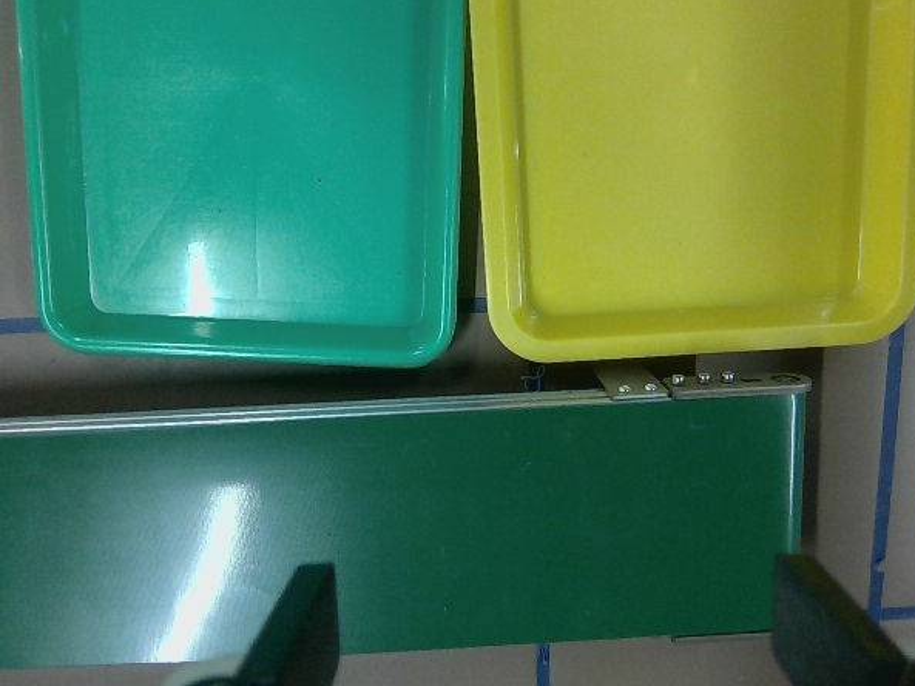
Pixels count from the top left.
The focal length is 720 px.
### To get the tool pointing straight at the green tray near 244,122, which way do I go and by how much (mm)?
About 165 mm left and 144 mm up.

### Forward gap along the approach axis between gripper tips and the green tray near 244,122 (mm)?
Around 291 mm forward.

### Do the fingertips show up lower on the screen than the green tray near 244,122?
Yes.

